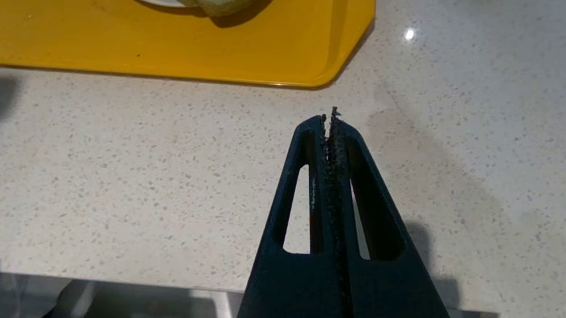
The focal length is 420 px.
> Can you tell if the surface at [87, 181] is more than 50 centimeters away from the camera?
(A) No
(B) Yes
(A)
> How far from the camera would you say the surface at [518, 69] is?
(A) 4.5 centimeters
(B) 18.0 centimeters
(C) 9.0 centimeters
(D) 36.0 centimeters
(D)
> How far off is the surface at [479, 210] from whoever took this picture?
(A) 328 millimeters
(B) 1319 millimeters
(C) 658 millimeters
(A)
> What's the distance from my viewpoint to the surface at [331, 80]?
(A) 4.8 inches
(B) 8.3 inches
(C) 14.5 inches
(C)
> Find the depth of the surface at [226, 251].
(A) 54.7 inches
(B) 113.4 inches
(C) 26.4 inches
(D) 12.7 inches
(D)
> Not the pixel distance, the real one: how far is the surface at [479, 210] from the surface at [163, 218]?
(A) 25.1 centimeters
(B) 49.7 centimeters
(A)
